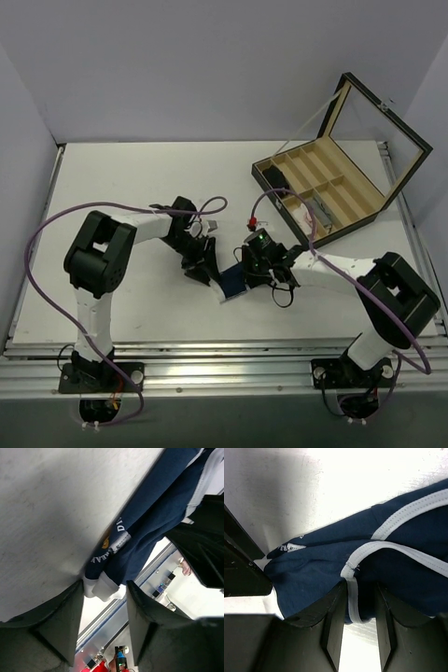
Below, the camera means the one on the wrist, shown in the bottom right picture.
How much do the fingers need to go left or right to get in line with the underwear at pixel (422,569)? That's 0.044 m to the right.
